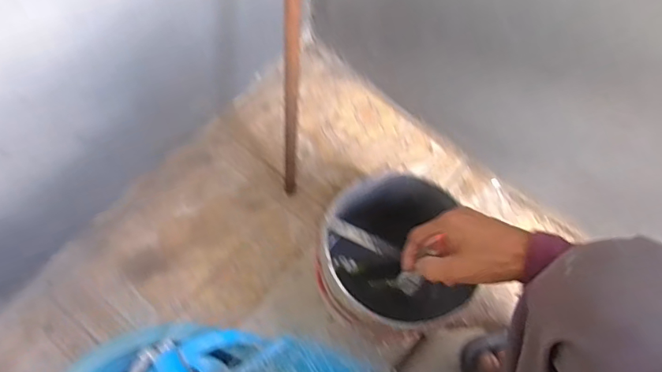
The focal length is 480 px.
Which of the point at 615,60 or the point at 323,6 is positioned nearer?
the point at 615,60

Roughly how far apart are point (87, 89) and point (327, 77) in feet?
1.568

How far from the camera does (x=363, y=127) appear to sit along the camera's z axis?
0.922m

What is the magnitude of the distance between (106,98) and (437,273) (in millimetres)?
480

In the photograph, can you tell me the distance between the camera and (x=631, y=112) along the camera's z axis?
0.607 metres

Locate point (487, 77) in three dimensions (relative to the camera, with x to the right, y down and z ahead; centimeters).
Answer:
(23.9, -16.6, 73.5)

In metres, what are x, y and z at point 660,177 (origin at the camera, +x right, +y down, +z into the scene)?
(0.441, -0.011, 0.647)

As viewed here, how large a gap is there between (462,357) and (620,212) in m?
0.335

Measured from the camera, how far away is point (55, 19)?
0.494m

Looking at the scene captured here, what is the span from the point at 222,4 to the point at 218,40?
2.56 inches

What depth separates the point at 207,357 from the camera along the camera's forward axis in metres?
0.440

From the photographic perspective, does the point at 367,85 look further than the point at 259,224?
Yes

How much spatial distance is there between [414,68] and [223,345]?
0.582 m

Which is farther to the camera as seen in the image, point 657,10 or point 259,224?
point 259,224

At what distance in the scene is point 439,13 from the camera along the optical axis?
2.321 ft

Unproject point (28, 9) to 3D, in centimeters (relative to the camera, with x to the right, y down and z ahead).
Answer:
(-29.3, -17.2, 46.0)

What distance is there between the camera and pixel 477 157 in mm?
880

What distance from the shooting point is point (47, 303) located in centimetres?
77.6

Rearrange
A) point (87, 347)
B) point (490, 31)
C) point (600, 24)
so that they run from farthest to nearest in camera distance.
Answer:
point (87, 347)
point (490, 31)
point (600, 24)

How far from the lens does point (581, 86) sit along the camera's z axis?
0.629 metres

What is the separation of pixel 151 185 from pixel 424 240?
0.557 metres

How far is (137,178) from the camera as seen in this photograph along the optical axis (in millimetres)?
850

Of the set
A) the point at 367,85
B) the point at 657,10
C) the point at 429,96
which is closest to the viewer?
the point at 657,10
